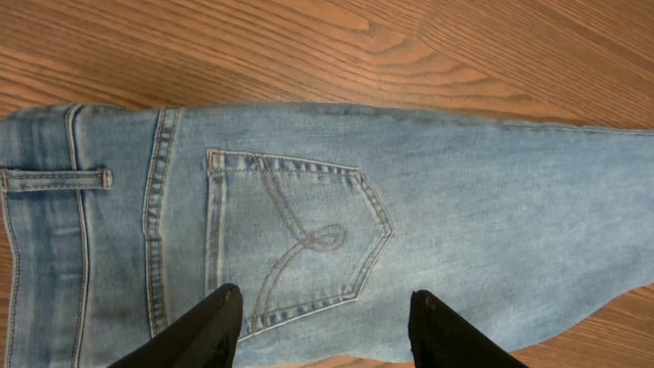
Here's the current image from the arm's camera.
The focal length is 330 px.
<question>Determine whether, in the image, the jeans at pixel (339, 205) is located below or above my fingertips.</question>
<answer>above</answer>
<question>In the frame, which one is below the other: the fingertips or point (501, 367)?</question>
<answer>point (501, 367)</answer>
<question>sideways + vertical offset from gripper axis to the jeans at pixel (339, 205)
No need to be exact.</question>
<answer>10 mm right, 65 mm down</answer>
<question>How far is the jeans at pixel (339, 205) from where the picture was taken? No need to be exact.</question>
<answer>276 mm</answer>
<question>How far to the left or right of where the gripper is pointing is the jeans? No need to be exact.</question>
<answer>10 mm right</answer>
